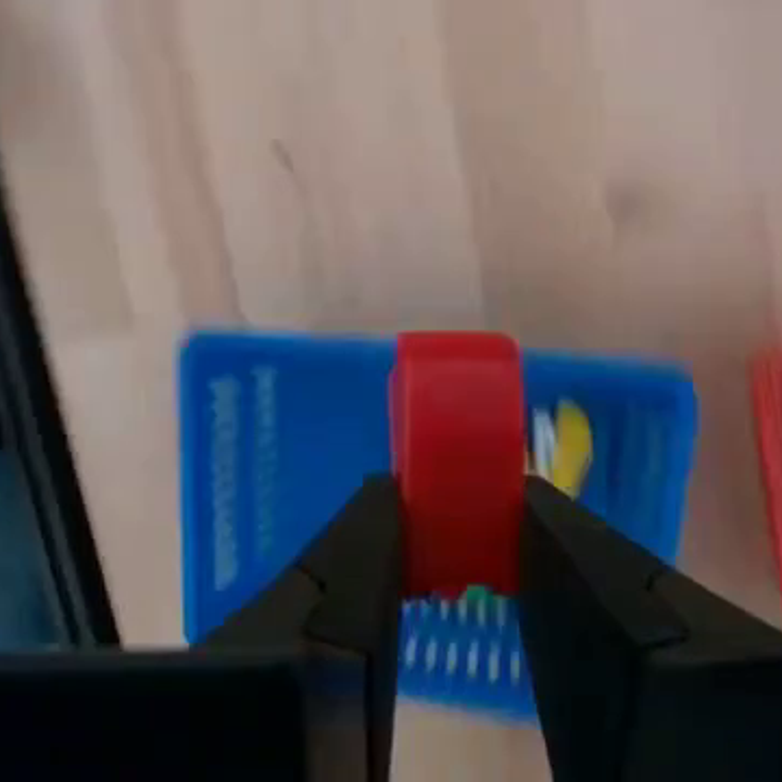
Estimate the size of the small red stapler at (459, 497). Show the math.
True size ≈ 3.6 cm
Edge pixels: (454, 332), (463, 592)
Size in the image = sqrt((463 - 454)^2 + (592 - 332)^2) = 260 px
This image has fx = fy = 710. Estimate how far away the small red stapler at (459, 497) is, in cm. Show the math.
Depth = focal length * true size / size in the image = 710 * 3.6 / 260 = 9.8 cm
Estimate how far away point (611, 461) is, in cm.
24.9
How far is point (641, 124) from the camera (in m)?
0.227
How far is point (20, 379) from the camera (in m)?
0.298
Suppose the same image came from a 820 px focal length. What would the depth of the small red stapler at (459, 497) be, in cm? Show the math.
Depth = focal length * true size / size in the image = 820 * 3.6 / 260 = 11.4 cm
